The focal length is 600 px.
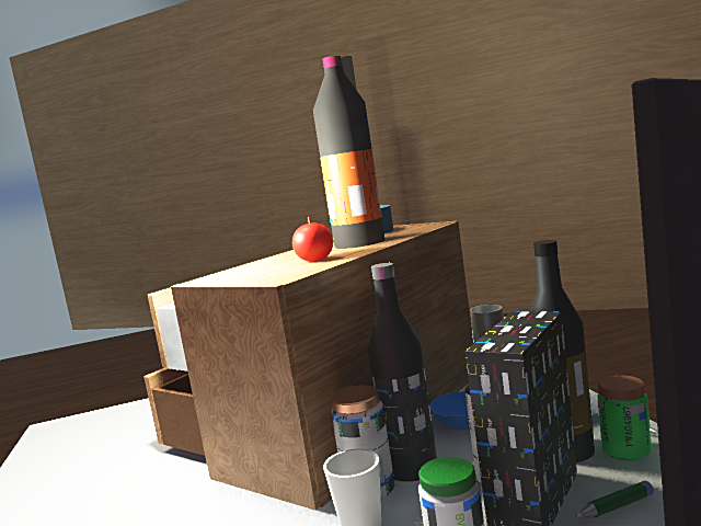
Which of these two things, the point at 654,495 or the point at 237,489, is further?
the point at 237,489

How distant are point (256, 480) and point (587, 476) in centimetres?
45.1

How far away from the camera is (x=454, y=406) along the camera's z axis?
1.029 m

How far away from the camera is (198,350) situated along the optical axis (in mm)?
880

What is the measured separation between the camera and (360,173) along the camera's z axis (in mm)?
984

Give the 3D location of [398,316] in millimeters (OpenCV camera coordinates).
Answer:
(65, 72, 825)

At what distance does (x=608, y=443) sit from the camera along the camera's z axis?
816 mm

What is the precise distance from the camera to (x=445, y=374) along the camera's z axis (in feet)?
3.561

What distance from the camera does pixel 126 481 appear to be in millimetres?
971

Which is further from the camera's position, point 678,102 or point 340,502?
point 340,502

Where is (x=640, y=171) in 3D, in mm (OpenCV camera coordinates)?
(111, -35, 231)

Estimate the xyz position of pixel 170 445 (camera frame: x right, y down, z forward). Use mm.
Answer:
(-309, 312, 1035)

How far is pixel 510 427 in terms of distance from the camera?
66.1cm

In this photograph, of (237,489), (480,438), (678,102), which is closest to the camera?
(678,102)

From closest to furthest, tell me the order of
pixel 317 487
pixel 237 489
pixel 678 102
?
pixel 678 102
pixel 317 487
pixel 237 489

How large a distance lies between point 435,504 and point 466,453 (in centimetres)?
27.0

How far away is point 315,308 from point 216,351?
6.47 inches

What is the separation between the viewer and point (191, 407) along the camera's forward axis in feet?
3.193

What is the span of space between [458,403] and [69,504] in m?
0.636

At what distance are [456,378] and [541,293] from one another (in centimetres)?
35.5

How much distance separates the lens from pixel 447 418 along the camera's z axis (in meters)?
0.949

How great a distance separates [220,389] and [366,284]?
0.854 ft
